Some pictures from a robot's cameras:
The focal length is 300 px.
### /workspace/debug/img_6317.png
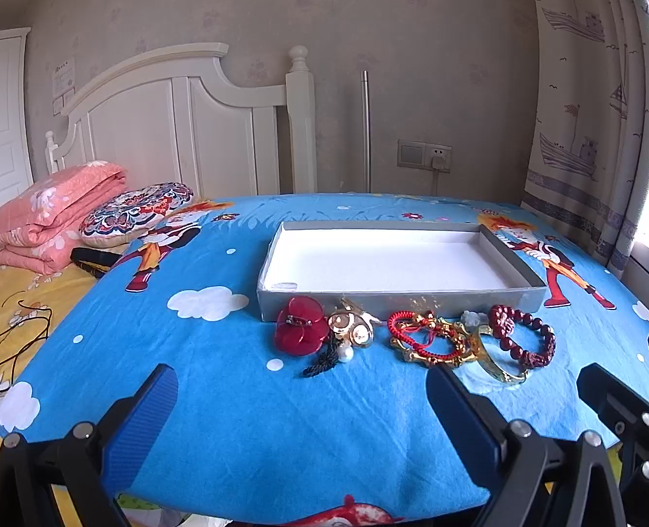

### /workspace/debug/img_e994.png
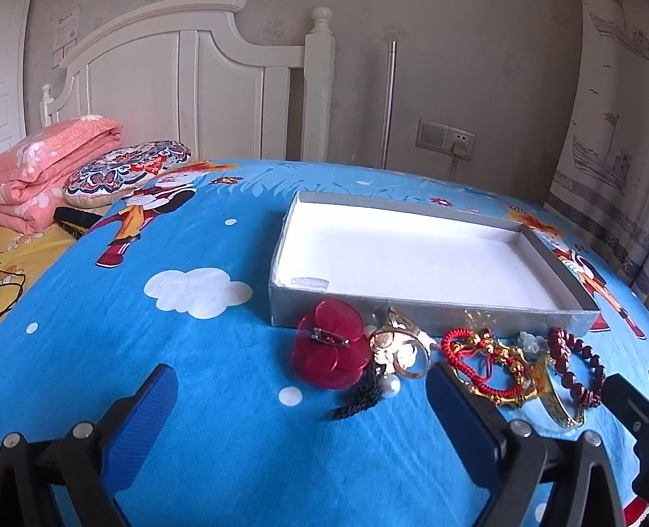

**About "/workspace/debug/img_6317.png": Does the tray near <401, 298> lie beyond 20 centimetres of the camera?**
Yes

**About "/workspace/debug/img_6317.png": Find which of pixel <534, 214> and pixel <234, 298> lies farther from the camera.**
pixel <534, 214>

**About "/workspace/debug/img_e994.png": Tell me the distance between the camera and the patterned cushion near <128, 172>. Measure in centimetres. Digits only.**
55.7

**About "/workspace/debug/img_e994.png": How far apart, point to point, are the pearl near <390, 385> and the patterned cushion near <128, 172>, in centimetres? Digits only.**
68.8

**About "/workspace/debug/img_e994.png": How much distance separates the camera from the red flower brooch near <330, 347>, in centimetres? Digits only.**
15.1

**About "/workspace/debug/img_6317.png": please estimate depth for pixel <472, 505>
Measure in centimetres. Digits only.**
11.1

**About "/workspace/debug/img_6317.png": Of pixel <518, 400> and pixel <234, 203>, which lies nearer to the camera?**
pixel <518, 400>

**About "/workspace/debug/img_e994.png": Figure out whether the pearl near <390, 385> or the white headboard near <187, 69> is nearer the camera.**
pearl

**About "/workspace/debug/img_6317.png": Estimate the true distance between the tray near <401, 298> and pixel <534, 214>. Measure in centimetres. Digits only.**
59.3

